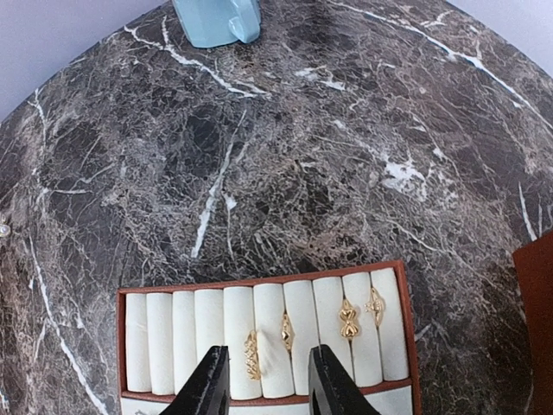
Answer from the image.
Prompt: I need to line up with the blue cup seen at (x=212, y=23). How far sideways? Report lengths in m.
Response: Looks like 0.054 metres left.

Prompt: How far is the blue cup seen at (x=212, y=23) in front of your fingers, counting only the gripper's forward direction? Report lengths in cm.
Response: The blue cup seen at (x=212, y=23) is 22.6 centimetres ahead.

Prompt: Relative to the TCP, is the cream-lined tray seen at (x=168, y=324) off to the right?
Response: No.

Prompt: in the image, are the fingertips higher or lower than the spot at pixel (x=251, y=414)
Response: In the image, the fingertips appear higher than the spot at pixel (x=251, y=414).

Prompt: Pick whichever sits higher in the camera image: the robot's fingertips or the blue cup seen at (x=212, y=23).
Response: The blue cup seen at (x=212, y=23) is higher in the camera image.

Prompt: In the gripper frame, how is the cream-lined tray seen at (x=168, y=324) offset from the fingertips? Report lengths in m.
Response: In the end effector's own frame, reaching the cream-lined tray seen at (x=168, y=324) takes a move of 0.053 metres left, 0.029 metres down and 0.039 metres forward.

